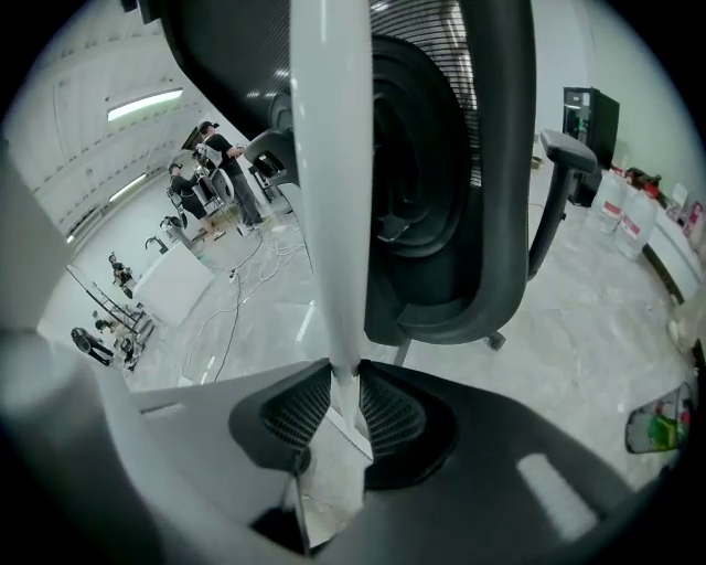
Input: How do the black chair near (441, 187) and the spot at (235, 267) compare, which is closer to the camera? If something is missing from the image, reply "null".
Output: The black chair near (441, 187)
